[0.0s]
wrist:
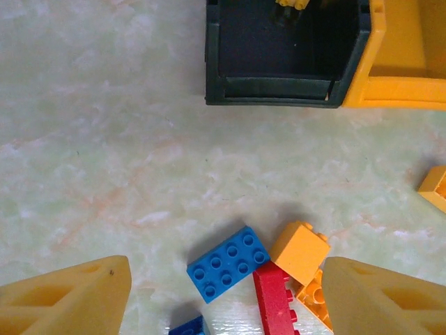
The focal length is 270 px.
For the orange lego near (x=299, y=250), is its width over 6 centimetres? no
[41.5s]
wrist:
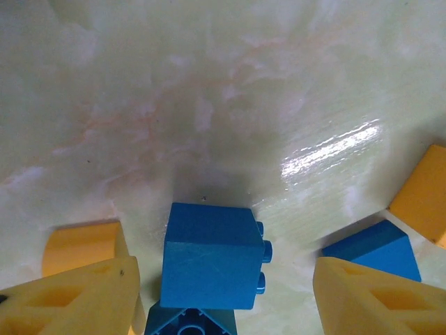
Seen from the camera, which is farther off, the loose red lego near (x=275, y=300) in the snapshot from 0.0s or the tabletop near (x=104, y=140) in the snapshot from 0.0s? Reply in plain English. The tabletop is deeper.
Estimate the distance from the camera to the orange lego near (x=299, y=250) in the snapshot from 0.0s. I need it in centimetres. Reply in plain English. That's 22.0 centimetres.
